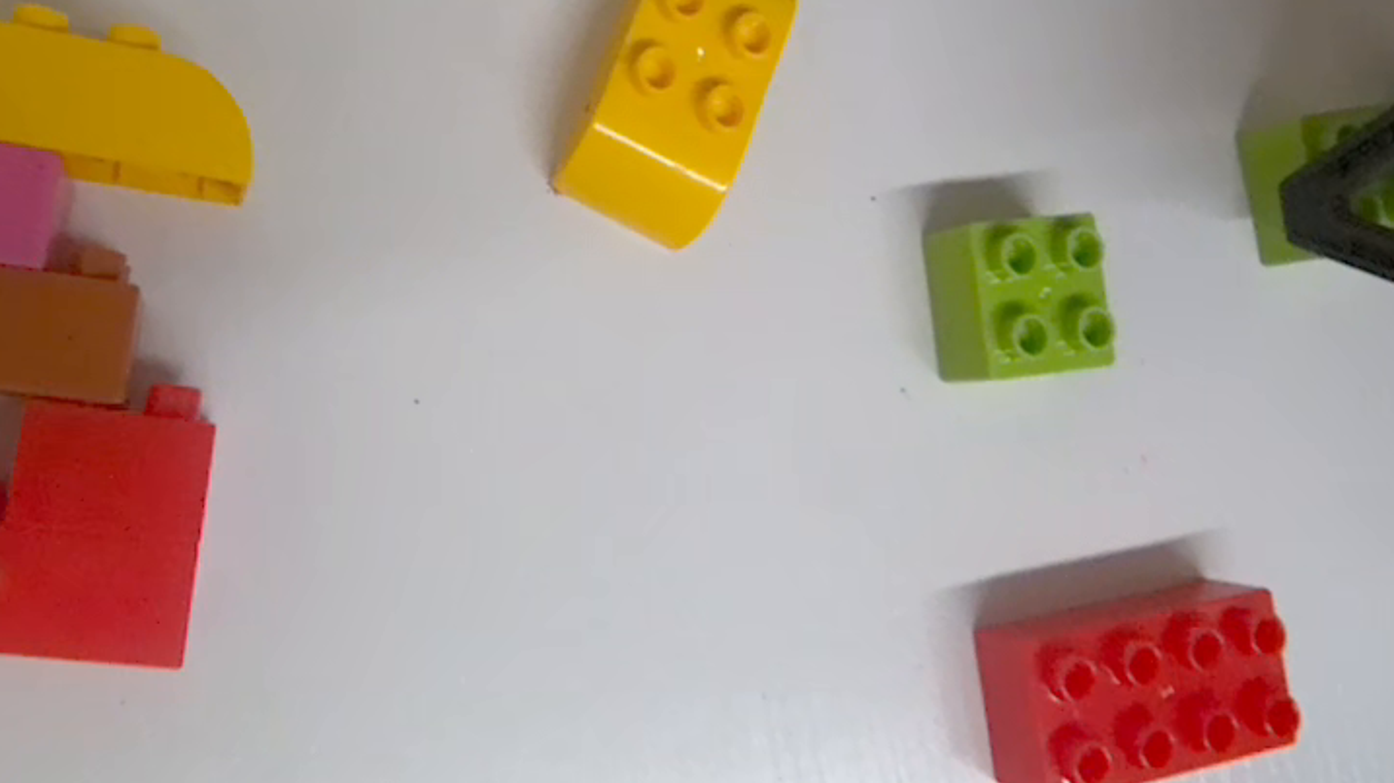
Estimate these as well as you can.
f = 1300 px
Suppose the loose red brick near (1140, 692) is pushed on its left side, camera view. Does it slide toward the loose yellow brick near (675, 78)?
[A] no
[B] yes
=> A
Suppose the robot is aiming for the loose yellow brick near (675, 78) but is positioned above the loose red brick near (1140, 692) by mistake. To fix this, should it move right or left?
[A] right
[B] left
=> B
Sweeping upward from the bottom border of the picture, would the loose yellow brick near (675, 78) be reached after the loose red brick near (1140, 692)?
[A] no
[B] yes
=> B
